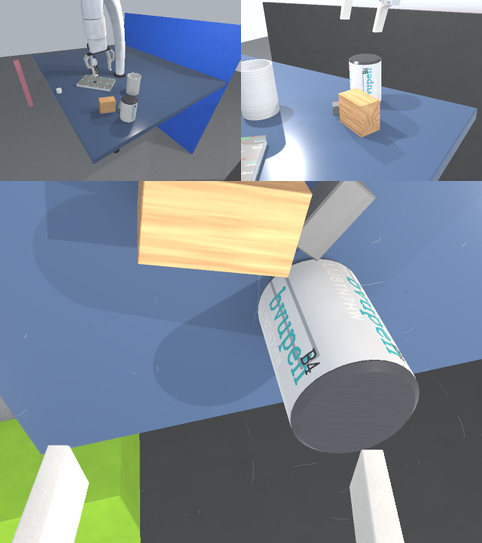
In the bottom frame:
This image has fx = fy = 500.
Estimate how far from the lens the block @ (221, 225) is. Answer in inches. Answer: about 9.4 inches
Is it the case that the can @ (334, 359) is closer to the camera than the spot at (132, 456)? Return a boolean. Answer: true
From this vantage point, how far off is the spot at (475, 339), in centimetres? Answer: about 41.1 centimetres
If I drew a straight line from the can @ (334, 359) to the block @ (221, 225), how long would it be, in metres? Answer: about 0.089 metres
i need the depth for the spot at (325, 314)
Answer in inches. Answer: about 11.3 inches
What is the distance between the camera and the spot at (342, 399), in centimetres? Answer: about 26.7 centimetres
